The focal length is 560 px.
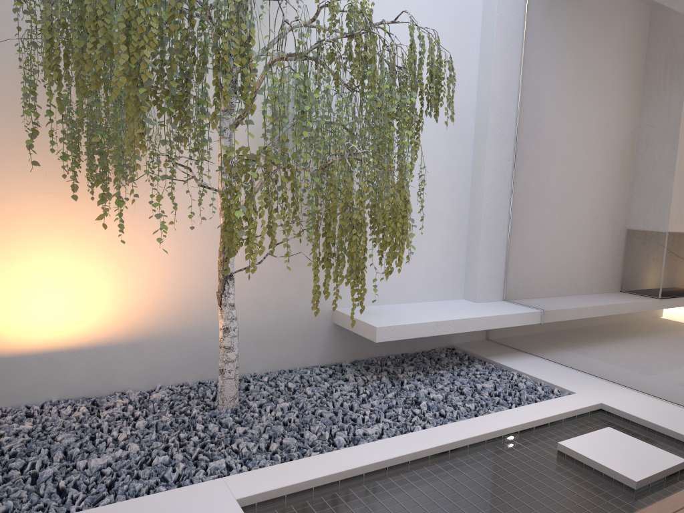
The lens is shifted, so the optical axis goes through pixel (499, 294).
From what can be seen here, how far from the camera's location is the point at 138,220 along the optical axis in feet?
10.7

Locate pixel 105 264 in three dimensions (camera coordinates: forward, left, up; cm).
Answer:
(319, 225, 17)

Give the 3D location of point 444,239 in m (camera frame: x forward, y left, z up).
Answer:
(4.61, 0.47, 0.45)

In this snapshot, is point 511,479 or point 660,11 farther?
point 660,11

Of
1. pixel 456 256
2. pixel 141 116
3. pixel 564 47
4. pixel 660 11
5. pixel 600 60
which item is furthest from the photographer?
pixel 456 256

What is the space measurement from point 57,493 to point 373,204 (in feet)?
5.73

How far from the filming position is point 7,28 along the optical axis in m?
2.78

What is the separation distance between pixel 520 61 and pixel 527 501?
3.53 meters

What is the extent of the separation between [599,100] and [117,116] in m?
2.87

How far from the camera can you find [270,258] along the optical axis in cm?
376

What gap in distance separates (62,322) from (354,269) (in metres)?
1.83

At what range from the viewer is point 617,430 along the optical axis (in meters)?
3.10

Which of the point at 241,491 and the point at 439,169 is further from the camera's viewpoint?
the point at 439,169

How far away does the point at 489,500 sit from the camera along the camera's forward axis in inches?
93.6

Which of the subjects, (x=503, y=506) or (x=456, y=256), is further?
(x=456, y=256)

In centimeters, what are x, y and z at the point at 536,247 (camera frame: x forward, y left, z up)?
(453, -28, 38)

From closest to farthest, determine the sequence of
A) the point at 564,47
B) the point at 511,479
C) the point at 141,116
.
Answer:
the point at 141,116
the point at 511,479
the point at 564,47

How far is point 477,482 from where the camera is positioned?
2527 millimetres

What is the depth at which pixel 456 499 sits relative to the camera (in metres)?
2.37

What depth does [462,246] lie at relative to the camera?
4.73 m

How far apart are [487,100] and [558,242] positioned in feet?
4.22

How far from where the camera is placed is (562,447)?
113 inches

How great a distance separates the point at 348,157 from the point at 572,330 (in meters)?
2.22
